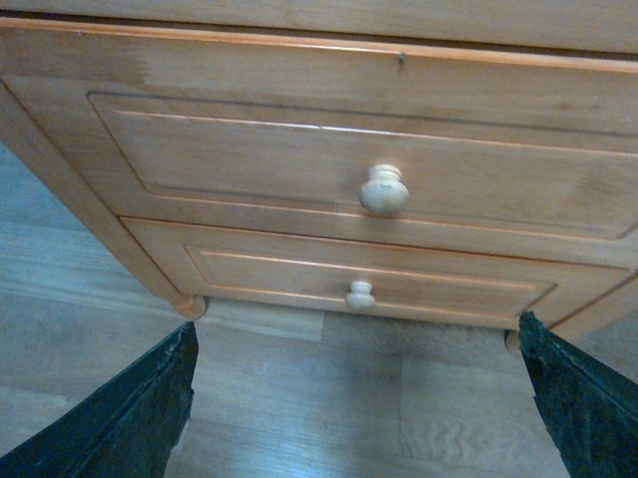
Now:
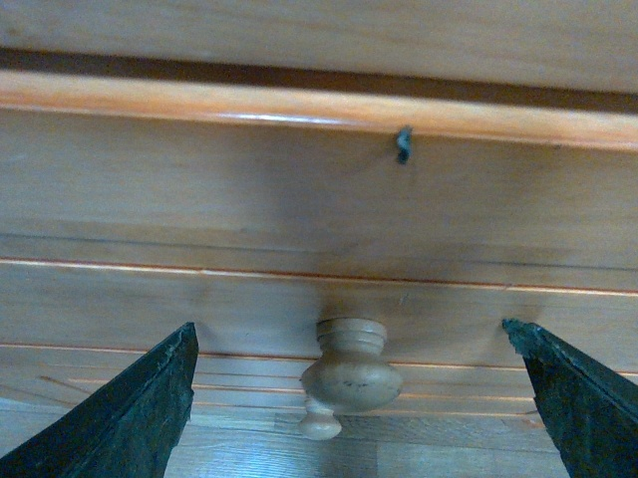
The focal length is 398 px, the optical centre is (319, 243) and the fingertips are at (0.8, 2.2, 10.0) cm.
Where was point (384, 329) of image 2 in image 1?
[400, 172]
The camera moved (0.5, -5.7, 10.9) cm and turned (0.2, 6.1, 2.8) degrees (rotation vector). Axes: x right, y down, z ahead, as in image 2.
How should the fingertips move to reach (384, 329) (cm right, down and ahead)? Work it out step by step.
In image 1: (400, 172)
Lens distortion: small
Without the rotation = (400, 172) rotated by (-0.2, -6.1, -2.8) degrees = (353, 172)
Shift in y = 172 - 329 = -157 px
Pixels from centre = 172 - 243 = -71 px
Depth = (focal length * move down - pixels from centre * move ahead) / shift = (398 * (-5.7) - (-71) * 10.9) / (-157) = (-2268.6 - (-773.9)) / (-157) = -1494.7 / (-157) = 9.5 cm
Right of the camera = (x - centre x) * depth / focal length = (384 - 319) * 9.5 / 398 = 1.6 cm
Down from the camera = (y - centre y) * depth / focal length = (329 - 243) * 9.5 / 398 = 2.1 cm
Offset = (right, down, depth) - fingertips = (1.6, 2.1, 9.5) - (0.8, 2.2, 10.0) = (0.8, -0.1, -0.5) cm
If I closed now, would that point be between the fingertips? yes
